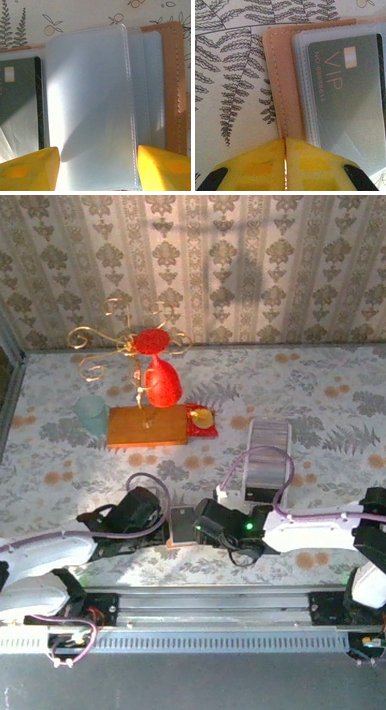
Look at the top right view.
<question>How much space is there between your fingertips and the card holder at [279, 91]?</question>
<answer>31 millimeters.</answer>
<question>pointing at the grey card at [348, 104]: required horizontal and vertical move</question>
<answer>Right: 34 millimeters; up: 19 millimeters.</answer>
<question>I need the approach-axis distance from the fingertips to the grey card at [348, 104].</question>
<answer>12 millimeters.</answer>
